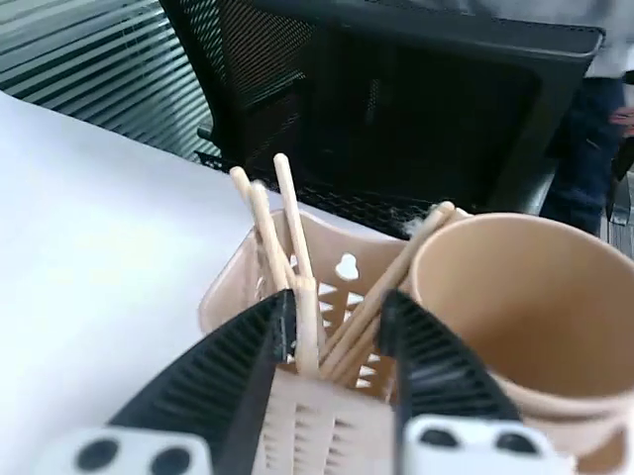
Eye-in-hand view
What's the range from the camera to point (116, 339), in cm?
34.3 cm
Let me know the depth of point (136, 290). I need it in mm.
375 mm
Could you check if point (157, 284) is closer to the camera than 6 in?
No
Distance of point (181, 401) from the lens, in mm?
86 mm
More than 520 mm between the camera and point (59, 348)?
No
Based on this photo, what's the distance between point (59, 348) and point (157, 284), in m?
0.083 m
